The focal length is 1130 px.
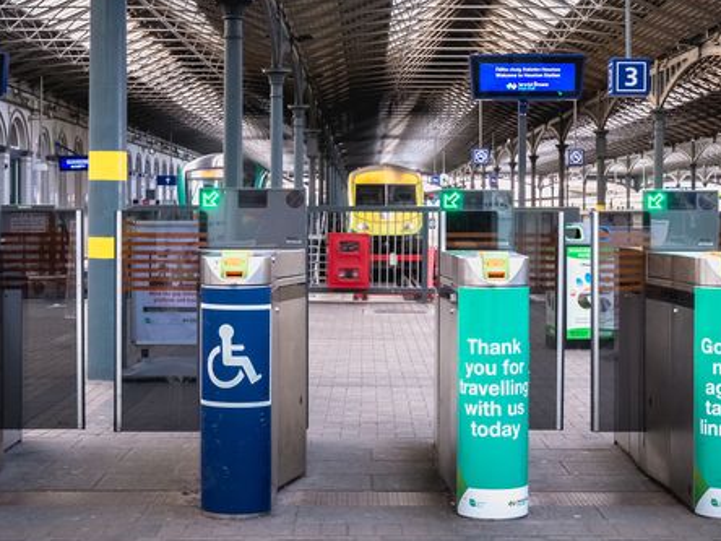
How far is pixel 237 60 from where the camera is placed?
1754 centimetres

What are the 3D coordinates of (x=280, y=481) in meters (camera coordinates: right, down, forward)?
(-0.45, 1.19, 6.40)

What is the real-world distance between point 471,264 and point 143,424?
3.39 meters

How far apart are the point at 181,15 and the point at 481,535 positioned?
2781cm

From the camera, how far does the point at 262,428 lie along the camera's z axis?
5822mm

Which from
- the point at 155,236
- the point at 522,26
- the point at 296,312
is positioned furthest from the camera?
the point at 522,26

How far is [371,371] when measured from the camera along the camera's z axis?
456 inches

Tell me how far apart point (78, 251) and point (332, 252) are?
12.5 meters

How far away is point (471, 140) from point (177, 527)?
67931mm

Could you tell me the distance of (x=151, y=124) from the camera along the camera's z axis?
195ft

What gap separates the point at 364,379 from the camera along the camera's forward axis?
35.9 feet

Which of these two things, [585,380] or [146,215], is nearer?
[146,215]

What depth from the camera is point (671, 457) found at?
640 cm

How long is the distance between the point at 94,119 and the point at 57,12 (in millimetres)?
22580

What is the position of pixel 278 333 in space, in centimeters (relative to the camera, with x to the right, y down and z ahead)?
(-44, 34, 613)

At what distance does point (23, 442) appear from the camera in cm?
773

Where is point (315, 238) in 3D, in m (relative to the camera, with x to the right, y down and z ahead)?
(-0.75, -0.55, 19.04)

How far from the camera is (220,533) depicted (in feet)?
18.3

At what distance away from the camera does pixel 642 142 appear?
219 ft

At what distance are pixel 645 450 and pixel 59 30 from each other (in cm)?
2974

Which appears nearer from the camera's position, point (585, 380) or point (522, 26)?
point (585, 380)

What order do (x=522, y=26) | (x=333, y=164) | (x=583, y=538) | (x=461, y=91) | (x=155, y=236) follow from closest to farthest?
(x=583, y=538), (x=155, y=236), (x=522, y=26), (x=461, y=91), (x=333, y=164)

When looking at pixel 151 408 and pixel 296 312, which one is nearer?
pixel 296 312
